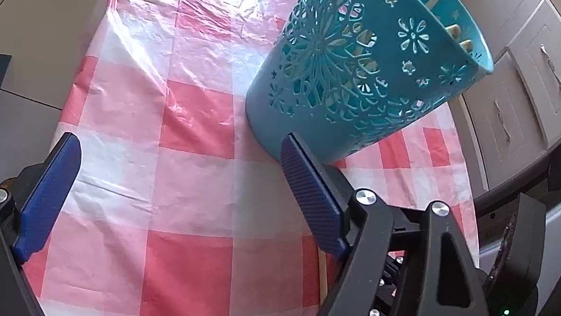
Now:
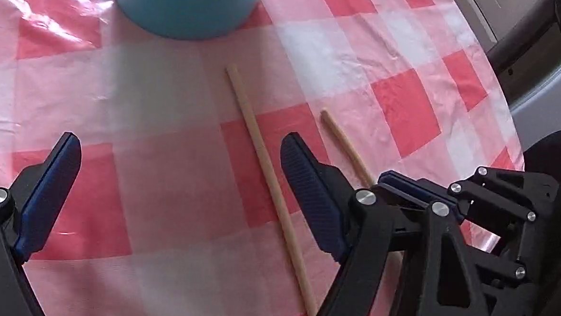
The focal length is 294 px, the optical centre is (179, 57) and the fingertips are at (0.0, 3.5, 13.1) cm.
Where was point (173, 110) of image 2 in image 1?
[275, 223]
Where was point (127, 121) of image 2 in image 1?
[243, 225]
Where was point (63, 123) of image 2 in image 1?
[197, 216]
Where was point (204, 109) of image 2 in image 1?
[295, 226]
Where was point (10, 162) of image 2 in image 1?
[145, 238]
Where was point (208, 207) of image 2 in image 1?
[282, 291]
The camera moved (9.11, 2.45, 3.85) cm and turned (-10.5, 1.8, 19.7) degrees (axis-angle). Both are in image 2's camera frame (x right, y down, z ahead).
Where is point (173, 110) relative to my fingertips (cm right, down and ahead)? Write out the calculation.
Match in image 1: (275, 223)
Lens distortion: too large to triangulate
Estimated depth ≈ 14.7 cm
Right of the camera = (x - centre x) * depth / focal length = (173 - 179) * 14.7 / 294 = -0.3 cm
Down from the camera = (y - centre y) * depth / focal length = (110 - 57) * 14.7 / 294 = 2.6 cm
From the fingertips = (right, down, depth) - fingertips = (-0.3, 2.6, 14.7) - (0.0, 3.5, 13.1) = (-0.3, -0.9, 1.6) cm
Between the fingers? no
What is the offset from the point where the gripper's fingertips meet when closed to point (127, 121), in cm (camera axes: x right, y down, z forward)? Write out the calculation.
Match in image 1: (243, 225)
Lens distortion: too large to triangulate
Estimated depth ≈ 14.1 cm
Right of the camera ≈ -2.6 cm
Down from the camera ≈ 3.2 cm
From the fingertips = (right, down, depth) - fingertips = (-2.6, 3.2, 14.1) - (0.0, 3.5, 13.1) = (-2.6, -0.3, 1.0) cm
Between the fingers? maybe
